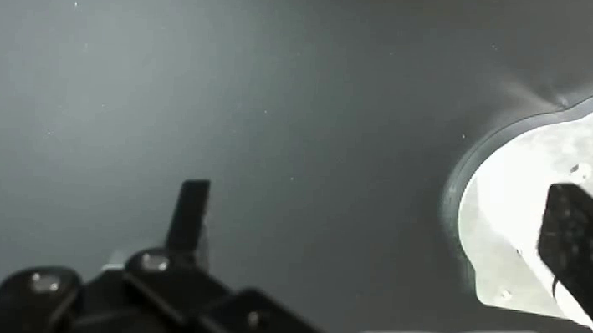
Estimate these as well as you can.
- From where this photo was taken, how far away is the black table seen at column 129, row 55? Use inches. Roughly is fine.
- approx. 16 inches
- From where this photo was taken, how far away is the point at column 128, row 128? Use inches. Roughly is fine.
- approx. 17 inches
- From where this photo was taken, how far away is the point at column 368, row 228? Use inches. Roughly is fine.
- approx. 20 inches
